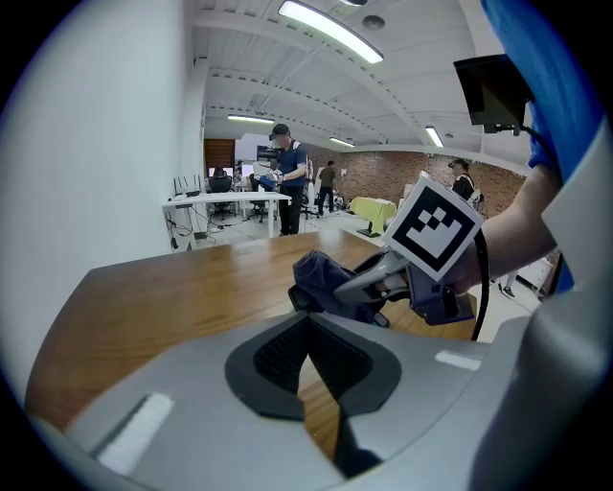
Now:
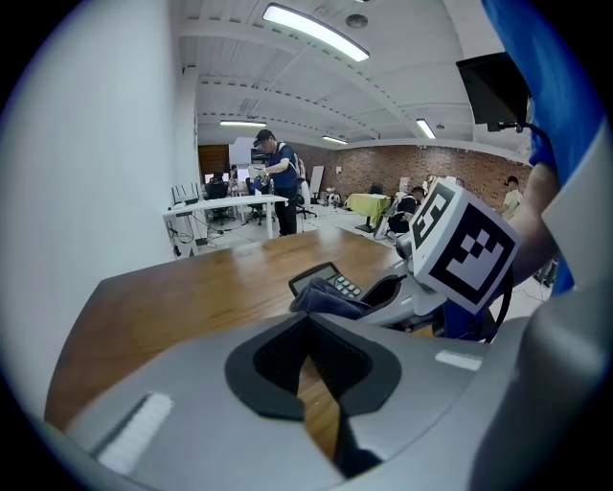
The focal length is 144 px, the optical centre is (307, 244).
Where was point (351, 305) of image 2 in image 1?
moved
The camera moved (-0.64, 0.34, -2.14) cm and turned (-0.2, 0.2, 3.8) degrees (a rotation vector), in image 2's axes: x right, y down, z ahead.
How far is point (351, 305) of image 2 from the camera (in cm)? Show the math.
Same point in image 1: it moved, so can't triangulate
Depth by eye ≈ 16.0 cm
